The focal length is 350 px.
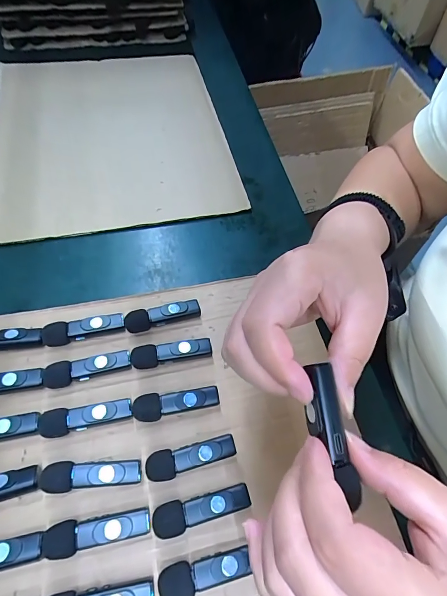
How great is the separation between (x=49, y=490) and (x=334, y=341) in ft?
0.688

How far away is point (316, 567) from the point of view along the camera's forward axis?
0.430ft

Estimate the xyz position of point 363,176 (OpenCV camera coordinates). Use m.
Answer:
(0.135, -0.117, 0.340)

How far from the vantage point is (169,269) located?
0.376m

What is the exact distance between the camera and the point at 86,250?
0.380 m

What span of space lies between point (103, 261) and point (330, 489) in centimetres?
31.2

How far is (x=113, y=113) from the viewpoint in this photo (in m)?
0.537

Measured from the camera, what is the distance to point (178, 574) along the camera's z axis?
8.71 inches

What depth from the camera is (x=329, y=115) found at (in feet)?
2.441

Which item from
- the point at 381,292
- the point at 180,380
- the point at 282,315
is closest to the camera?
the point at 282,315

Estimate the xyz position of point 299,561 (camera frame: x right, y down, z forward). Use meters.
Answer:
(0.029, 0.099, 0.134)

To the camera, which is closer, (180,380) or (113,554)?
(113,554)

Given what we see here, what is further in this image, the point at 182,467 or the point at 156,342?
the point at 156,342

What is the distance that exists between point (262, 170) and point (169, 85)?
0.216m

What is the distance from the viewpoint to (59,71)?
531mm

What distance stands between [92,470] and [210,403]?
0.092m

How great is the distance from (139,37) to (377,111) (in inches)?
19.75

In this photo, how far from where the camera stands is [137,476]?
9.82 inches

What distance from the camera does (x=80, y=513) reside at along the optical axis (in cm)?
24.4

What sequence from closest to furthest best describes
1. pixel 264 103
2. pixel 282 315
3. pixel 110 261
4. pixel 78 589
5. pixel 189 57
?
pixel 282 315
pixel 78 589
pixel 110 261
pixel 189 57
pixel 264 103

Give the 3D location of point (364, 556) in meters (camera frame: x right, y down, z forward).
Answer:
(0.048, 0.088, 0.122)

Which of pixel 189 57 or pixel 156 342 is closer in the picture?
pixel 156 342

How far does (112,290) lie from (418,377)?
288 mm
